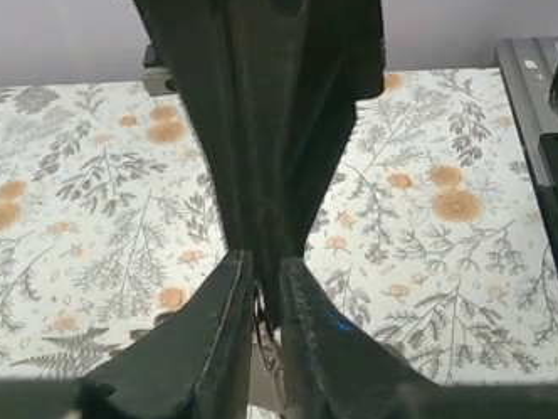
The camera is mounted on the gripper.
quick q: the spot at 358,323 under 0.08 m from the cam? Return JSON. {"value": false}
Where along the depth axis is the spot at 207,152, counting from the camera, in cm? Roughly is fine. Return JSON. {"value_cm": 16}
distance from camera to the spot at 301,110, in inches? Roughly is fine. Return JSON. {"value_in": 7}
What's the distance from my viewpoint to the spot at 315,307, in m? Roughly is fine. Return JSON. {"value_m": 0.11}
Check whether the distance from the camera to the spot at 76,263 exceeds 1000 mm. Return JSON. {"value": false}
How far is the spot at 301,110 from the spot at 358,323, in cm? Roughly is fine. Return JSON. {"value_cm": 9}
